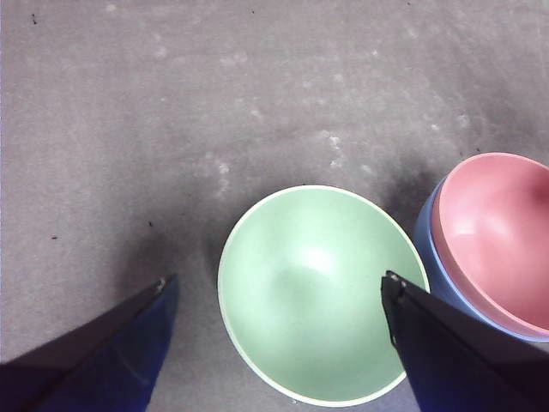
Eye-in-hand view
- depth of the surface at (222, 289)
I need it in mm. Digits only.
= 250
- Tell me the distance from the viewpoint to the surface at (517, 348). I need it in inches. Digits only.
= 2.8
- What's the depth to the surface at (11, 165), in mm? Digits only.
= 335
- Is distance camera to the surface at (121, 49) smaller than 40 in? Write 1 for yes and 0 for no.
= 1
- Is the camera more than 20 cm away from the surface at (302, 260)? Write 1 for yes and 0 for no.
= 1
